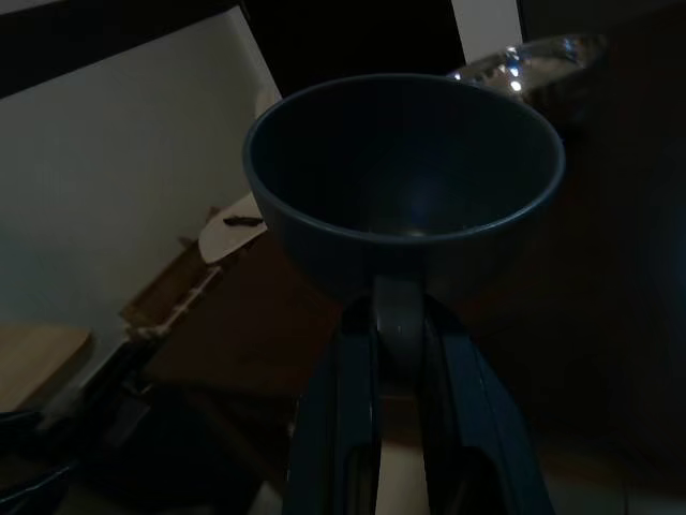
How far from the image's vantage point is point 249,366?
0.328 metres

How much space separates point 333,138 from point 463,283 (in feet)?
0.263

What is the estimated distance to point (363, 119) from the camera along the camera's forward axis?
165 mm

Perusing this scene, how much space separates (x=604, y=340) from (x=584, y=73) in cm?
27.3

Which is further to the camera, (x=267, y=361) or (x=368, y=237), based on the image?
(x=267, y=361)

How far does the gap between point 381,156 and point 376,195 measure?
0.057ft

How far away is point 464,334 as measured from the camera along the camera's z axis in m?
0.085

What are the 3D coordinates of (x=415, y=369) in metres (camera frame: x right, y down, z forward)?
(0.016, 0.025, 0.093)

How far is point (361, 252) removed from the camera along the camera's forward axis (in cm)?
10.1

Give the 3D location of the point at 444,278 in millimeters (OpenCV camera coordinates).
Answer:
(25, 7, 108)

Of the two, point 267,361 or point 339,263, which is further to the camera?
point 267,361

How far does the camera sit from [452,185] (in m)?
0.173

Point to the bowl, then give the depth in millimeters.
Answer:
(406, 182), 181 millimeters

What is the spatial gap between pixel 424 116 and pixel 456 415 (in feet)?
0.408

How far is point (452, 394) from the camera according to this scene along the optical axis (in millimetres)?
72

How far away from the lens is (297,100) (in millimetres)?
149

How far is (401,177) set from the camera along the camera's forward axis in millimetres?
180

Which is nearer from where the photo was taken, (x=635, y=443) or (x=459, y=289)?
(x=459, y=289)
